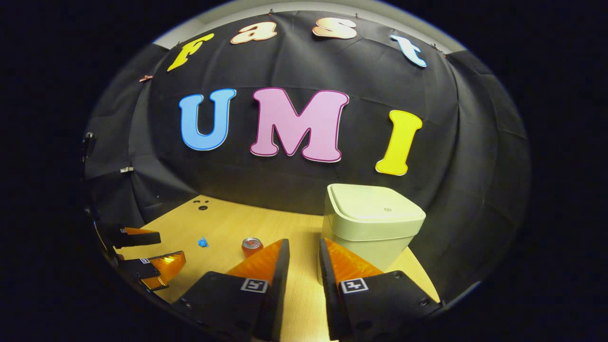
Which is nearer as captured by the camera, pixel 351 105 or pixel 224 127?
pixel 351 105

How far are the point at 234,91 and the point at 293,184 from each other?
0.52 meters

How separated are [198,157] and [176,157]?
137 millimetres

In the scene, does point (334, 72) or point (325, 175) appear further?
point (325, 175)

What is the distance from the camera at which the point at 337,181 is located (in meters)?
0.63

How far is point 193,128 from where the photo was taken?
1.749 feet

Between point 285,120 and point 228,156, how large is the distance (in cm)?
31.4

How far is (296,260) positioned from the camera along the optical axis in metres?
0.46

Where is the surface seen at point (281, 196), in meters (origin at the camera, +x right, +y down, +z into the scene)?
(-0.109, 0.114, 0.722)

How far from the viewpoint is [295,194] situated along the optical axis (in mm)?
696

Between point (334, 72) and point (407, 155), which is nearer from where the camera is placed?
point (334, 72)

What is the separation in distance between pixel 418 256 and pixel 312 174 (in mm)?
819

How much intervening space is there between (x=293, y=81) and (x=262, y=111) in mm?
174

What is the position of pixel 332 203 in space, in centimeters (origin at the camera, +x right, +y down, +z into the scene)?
(5.8, 6.3, 30.1)

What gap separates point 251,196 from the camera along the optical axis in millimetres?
753

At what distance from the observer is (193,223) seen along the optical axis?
0.55 m

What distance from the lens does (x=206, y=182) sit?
28.12 inches

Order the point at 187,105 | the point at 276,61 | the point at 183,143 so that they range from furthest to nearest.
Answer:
1. the point at 183,143
2. the point at 187,105
3. the point at 276,61

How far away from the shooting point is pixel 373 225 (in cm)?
22.6

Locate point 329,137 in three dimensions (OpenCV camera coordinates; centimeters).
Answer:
(9.3, -15.8, 54.2)

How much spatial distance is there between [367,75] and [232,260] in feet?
2.93

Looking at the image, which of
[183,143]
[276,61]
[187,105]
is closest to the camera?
[276,61]

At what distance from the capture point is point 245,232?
575mm
